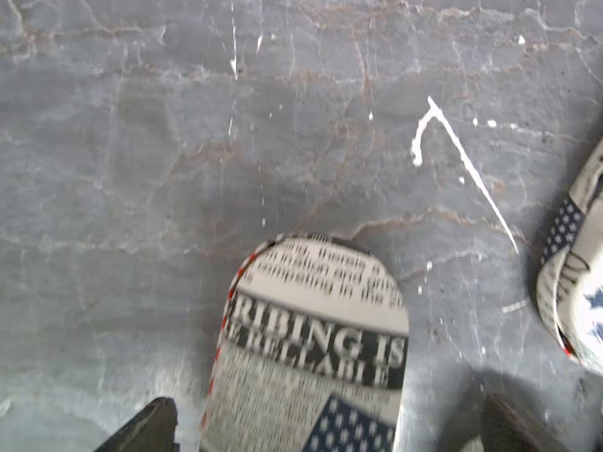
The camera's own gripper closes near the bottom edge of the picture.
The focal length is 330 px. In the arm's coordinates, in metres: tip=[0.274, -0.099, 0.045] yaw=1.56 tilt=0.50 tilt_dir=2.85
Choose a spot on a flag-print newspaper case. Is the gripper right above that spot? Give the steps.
Flag-print newspaper case: at (299, 423)
Going straight down, the gripper lands at: (330, 421)
Offset right in the image ≈ -0.009 m
Offset up in the image ≈ 0.003 m
Image right, in the arm's axes = (cos(yaw), sin(yaw)) = (cos(1.56), sin(1.56)) = (0.011, 1.000)
Image up, in the arm's axes = (-sin(yaw), cos(yaw)) = (-1.000, 0.011)
Move = offset right * image right + offset up * image up = -0.009 * (0.011, 1.000) + 0.003 * (-1.000, 0.011) = (-0.003, -0.009) m
New position = tip + move = (0.274, -0.099) + (-0.003, -0.009) = (0.271, -0.108) m
Distance to move = sqrt((-0.003)^2 + (-0.009)^2) = 0.009 m
Lined up (within 0.02 m)? 0.009 < 0.02, so yes
